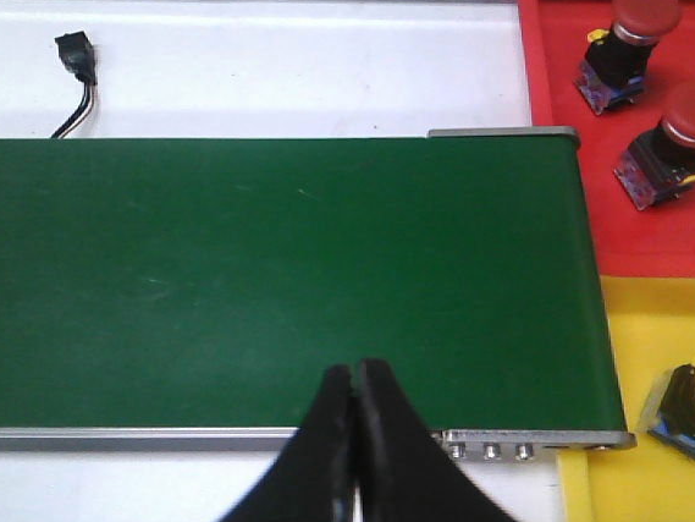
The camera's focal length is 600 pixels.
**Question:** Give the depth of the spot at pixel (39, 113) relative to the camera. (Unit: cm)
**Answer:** I'd say 41.7 centimeters.

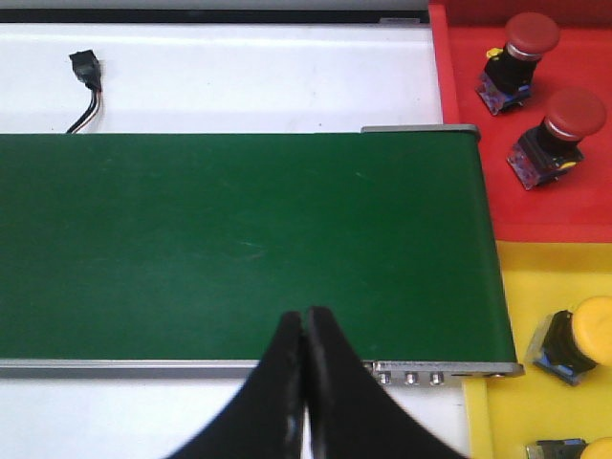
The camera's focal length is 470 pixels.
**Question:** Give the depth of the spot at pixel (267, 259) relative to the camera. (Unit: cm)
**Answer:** I'd say 28.2 centimeters.

